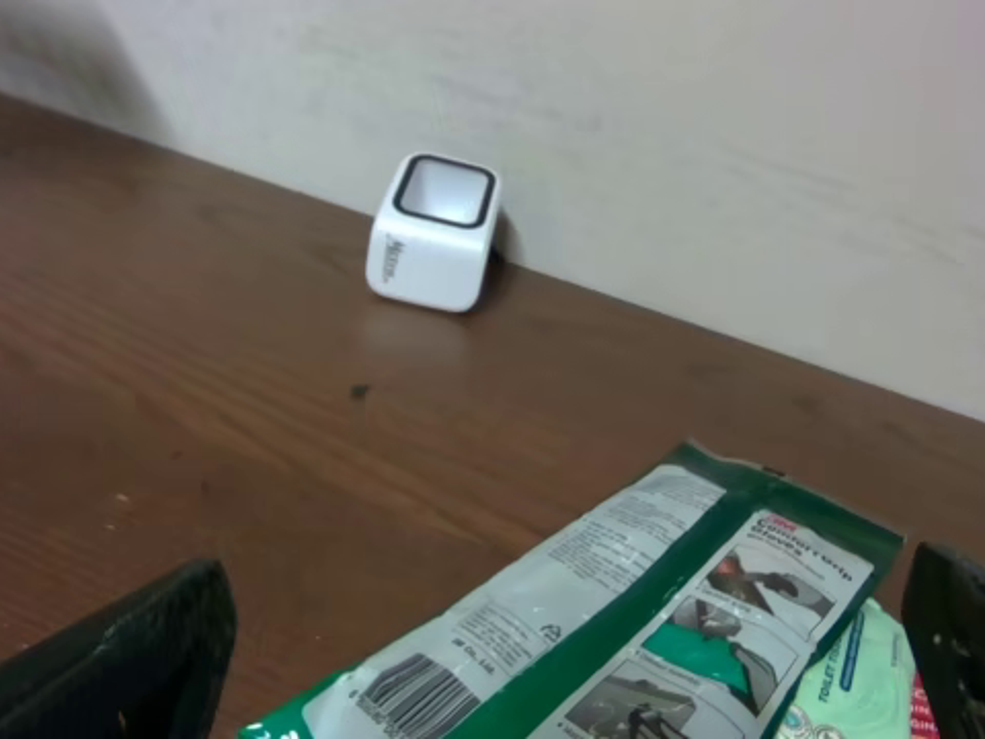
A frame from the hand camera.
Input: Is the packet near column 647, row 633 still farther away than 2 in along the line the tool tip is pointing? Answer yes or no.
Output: yes
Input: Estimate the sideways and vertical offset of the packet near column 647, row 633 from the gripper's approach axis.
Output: 1.4 in right, 5.5 in down
